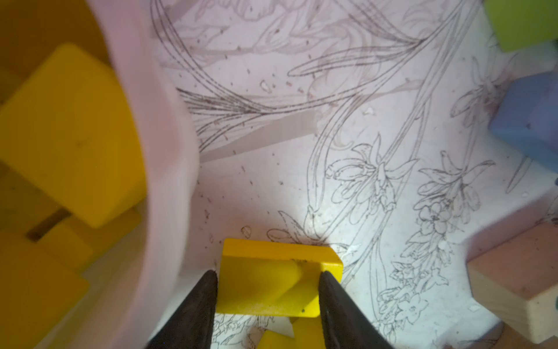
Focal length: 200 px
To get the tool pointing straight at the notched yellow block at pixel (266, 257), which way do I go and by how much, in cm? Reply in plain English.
Correction is 0.2 cm left and 1.3 cm up.
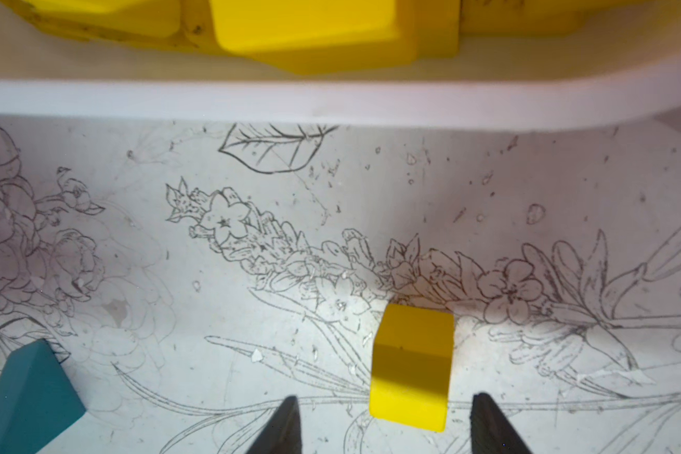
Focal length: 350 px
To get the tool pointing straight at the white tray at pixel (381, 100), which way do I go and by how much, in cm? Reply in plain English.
Correction is 0.1 cm left and 7.9 cm up.
